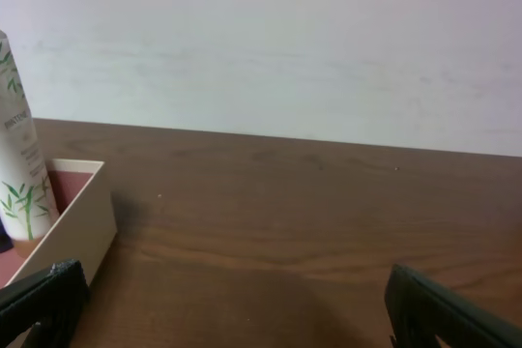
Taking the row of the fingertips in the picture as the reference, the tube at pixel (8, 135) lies above it.
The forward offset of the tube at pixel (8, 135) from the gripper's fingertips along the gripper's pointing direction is 176 mm.
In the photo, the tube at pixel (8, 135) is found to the left of the gripper.
